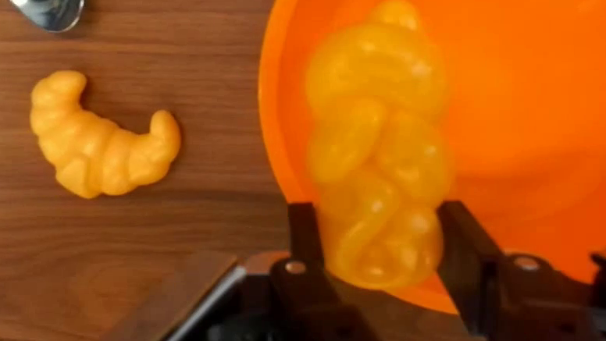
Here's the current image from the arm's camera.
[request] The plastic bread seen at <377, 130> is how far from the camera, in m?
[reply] 0.155 meters
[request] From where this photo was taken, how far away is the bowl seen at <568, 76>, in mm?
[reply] 225 millimeters
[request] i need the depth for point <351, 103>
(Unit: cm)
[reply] 15.9 centimeters
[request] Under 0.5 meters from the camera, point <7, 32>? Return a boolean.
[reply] True
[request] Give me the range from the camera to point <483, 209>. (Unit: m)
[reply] 0.246 meters
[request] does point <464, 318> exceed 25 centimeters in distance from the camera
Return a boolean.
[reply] False
